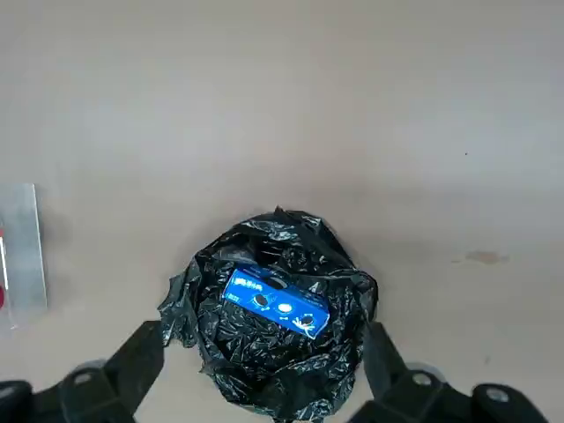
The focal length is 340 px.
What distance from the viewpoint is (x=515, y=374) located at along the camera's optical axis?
2.166 ft

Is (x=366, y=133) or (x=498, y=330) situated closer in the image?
(x=366, y=133)

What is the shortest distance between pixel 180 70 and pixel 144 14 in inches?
4.02

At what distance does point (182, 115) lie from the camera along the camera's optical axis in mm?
573

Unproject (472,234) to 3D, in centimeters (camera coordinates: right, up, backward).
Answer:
(34.2, -3.3, -61.4)

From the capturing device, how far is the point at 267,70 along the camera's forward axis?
0.562 m

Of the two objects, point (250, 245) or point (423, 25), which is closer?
point (250, 245)

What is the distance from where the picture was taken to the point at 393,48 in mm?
559

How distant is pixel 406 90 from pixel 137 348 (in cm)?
58.0

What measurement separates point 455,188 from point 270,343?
43.4 cm

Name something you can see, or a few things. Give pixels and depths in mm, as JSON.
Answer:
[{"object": "blue-and-white pouch", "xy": [277, 301], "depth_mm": 563}]

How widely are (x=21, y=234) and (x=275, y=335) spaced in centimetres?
48.3

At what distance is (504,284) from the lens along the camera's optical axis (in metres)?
0.630

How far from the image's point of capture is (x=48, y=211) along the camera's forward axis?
59.6 centimetres

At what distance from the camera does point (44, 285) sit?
61.5cm

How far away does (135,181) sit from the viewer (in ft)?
1.935

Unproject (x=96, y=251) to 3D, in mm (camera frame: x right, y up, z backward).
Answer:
(-335, -63, -609)
